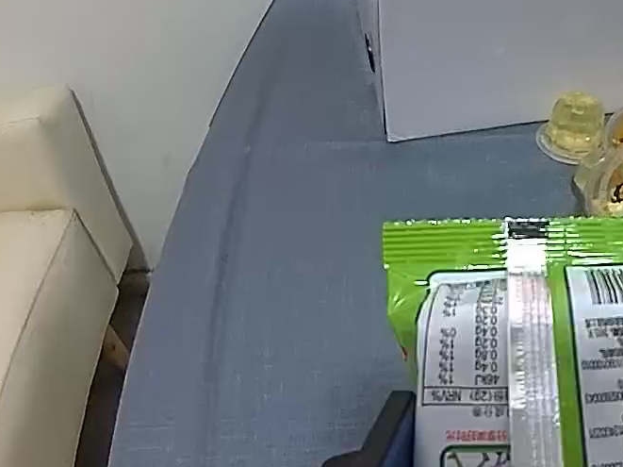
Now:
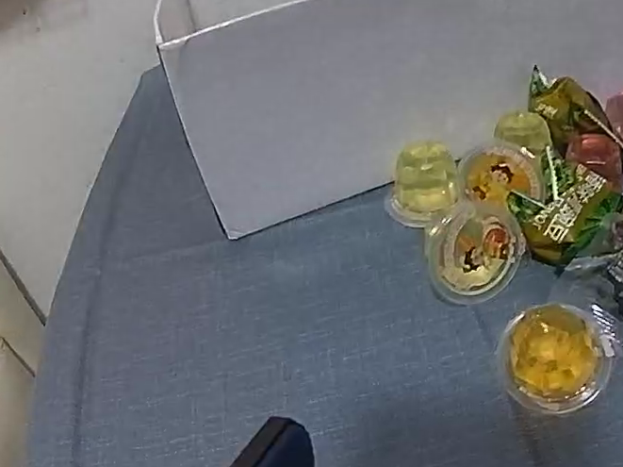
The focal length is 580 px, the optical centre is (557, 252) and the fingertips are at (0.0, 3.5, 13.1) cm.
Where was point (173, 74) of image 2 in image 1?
out of view
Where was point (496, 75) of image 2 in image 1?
out of view
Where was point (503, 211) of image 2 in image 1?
out of view
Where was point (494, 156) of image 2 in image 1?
out of view
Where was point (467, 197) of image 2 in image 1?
[614, 145]
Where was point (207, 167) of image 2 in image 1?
[387, 72]
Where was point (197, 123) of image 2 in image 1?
[391, 32]
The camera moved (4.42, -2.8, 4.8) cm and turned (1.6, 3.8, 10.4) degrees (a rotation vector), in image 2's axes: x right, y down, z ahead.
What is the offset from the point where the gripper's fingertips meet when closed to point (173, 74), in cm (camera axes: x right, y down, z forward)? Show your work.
Match in image 1: out of view, so can't triangulate
Depth ≈ 20.8 cm
Right of the camera ≈ -17.1 cm
Down from the camera ≈ -7.9 cm
From the fingertips = (right, down, depth) - fingertips = (-17.1, -7.9, 20.8) - (0.0, 3.5, 13.1) = (-17.1, -11.4, 7.7) cm
Would closing now pinch that exact spot? no
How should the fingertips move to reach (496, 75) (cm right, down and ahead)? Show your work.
Match in image 1: out of view, so can't triangulate
Depth ≈ 31.0 cm
Right of the camera ≈ -3.4 cm
Down from the camera ≈ -9.8 cm
From the fingertips = (right, down, depth) - fingertips = (-3.4, -9.8, 31.0) - (0.0, 3.5, 13.1) = (-3.4, -13.3, 17.9) cm
Would closing now pinch that exact spot? no
